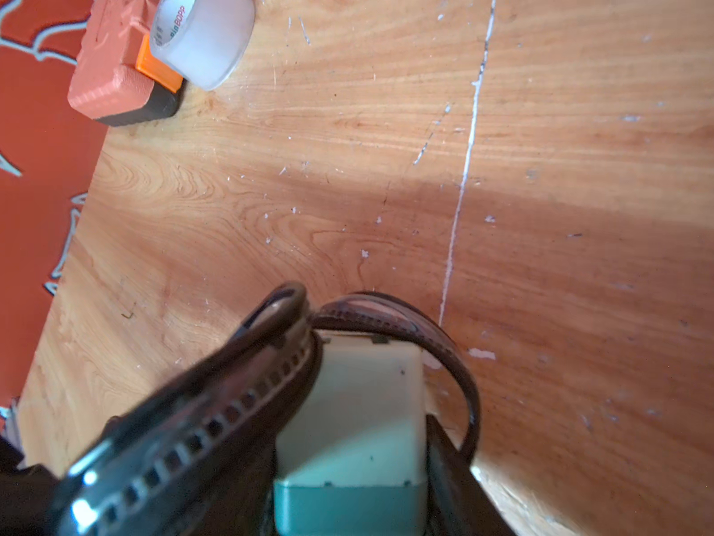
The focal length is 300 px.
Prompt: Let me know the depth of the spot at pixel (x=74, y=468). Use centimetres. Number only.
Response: 5.2

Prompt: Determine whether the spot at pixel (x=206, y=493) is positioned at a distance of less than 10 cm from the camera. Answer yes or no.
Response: Yes.

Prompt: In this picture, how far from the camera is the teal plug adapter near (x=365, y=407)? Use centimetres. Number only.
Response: 7.4

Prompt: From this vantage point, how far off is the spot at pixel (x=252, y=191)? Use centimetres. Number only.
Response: 22.8

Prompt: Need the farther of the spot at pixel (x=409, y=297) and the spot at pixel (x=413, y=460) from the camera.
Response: spot at pixel (x=409, y=297)

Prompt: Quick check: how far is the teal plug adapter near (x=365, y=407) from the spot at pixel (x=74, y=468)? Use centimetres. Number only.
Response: 5.6

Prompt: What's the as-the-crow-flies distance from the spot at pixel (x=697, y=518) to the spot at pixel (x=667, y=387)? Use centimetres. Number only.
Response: 3.2

